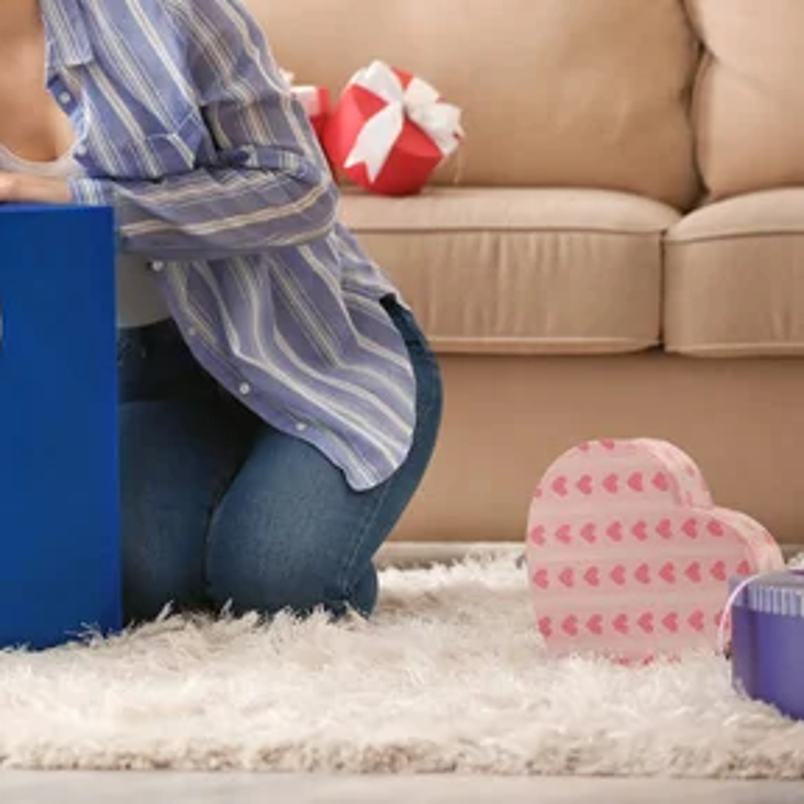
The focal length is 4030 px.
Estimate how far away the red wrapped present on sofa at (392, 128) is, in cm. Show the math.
Opposite edges: (342, 89), (454, 154)
True size ≈ 17.0 cm
Size in the image = √((454 − 342)² + (154 − 89)²) = 129 px
Distance from the camera = focal length × true size / size in the image = 4030 × 17.0 / 129 = 531.1 cm
